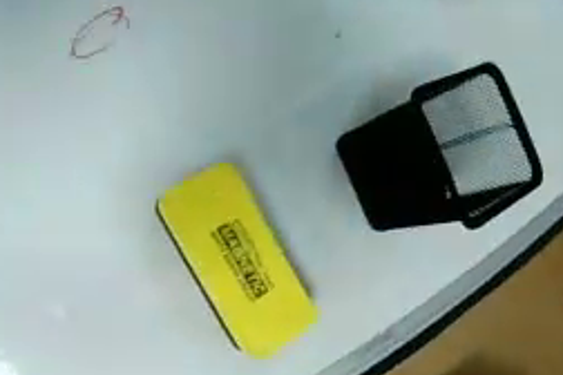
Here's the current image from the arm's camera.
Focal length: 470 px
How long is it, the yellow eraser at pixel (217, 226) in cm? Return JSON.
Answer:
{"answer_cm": 10.9}
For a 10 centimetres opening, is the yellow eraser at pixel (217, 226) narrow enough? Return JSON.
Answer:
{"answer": true}
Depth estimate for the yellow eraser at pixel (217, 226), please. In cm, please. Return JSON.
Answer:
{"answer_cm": 25.9}
